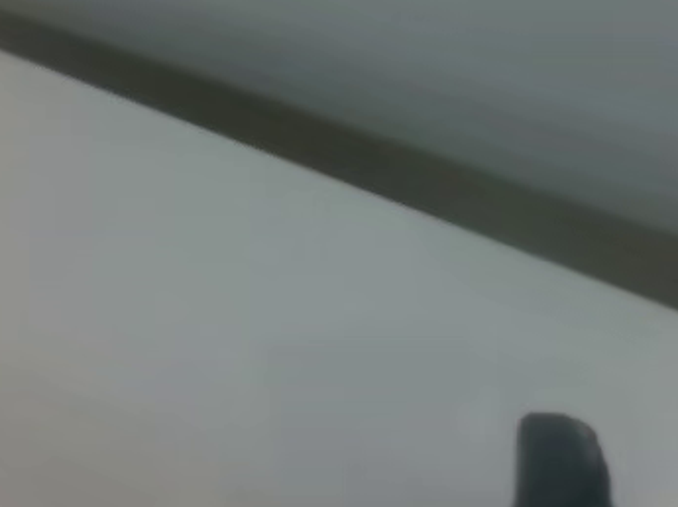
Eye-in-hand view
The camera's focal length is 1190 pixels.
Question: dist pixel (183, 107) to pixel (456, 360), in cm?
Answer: Estimated: 36.1 cm.

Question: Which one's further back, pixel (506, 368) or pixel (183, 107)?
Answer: Pixel (183, 107) is the more distant one.

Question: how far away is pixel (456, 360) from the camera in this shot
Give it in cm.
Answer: It's roughly 53.7 cm from the lens.

